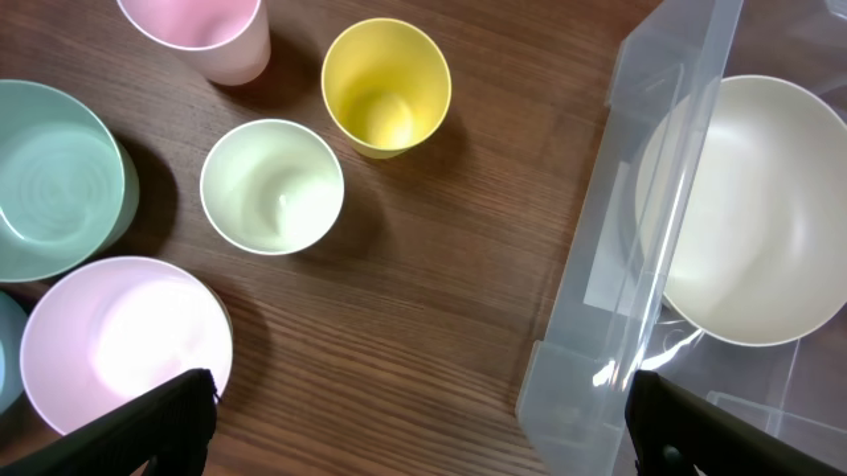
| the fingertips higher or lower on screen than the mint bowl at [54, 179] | lower |
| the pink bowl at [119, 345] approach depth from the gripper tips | 17 centimetres |
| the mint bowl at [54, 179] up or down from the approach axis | down |
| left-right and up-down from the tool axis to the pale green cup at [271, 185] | left: 11 centimetres, then down: 3 centimetres |
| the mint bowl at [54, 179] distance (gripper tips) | 34 centimetres |
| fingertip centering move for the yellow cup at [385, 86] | left: 3 centimetres, then up: 3 centimetres |
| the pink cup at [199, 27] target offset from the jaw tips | left: 16 centimetres, then up: 7 centimetres, then forward: 28 centimetres |
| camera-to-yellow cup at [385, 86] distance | 33 centimetres |
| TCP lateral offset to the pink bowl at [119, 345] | left: 22 centimetres |
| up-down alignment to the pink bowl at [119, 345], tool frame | down: 13 centimetres |
